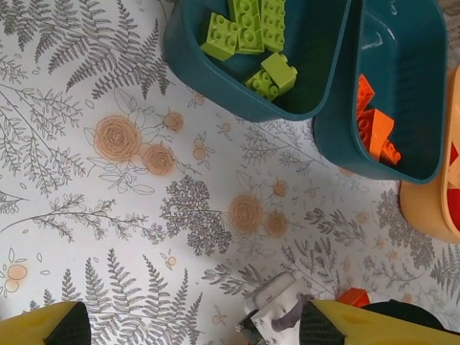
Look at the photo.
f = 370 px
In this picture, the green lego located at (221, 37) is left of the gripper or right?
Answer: right
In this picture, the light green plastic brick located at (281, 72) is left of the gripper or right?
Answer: right
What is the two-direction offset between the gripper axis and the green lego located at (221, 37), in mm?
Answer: right by 28 mm and up by 42 mm
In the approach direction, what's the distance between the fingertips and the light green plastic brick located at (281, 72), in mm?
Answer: roughly 303 mm
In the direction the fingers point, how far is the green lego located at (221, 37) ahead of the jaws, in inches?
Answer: roughly 12 in
